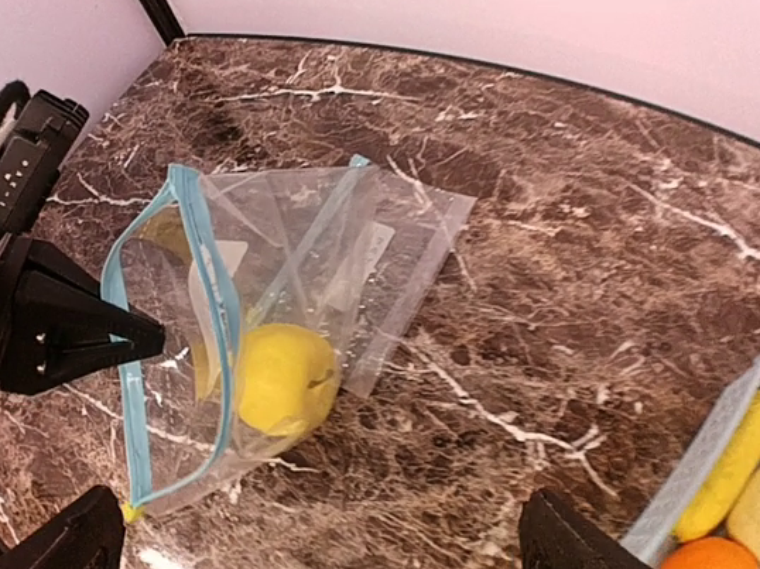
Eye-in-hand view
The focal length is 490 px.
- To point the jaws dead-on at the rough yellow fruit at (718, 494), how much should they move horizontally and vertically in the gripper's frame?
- 248 millimeters to the right; 127 millimeters down
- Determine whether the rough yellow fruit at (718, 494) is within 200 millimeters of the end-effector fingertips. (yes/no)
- no
